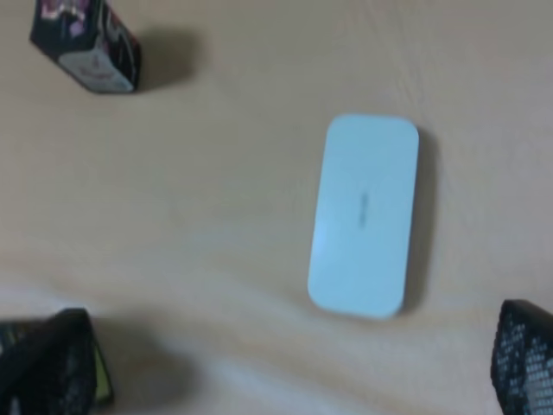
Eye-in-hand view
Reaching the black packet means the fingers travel 12.1 centimeters to the left, 3.9 centimeters up and 26.7 centimeters forward.
